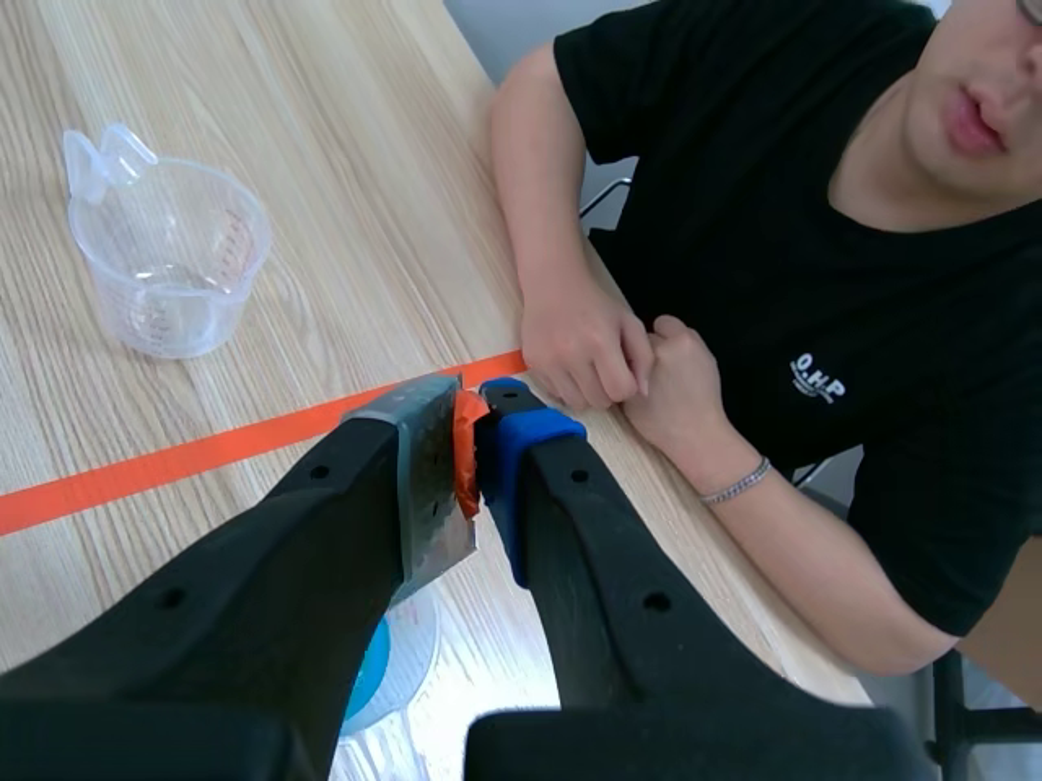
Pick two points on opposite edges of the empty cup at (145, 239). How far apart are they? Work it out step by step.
Actual size ≈ 11.0 cm
Opposite edges: (105, 331), (181, 160)
Size in pixels = √((181 − 105)² + (331 − 160)²) = 187 px
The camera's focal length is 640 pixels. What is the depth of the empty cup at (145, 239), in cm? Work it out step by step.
Depth = focal length × actual size ÷ size in pixels = 640 × 11.0 ÷ 187 = 37.6 cm
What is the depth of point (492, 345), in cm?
51.5
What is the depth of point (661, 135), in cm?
59.3
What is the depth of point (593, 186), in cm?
90.1
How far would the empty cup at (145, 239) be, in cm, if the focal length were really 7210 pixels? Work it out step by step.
Depth = focal length × actual size ÷ size in pixels = 7210 × 11.0 ÷ 187 = 424.1 cm
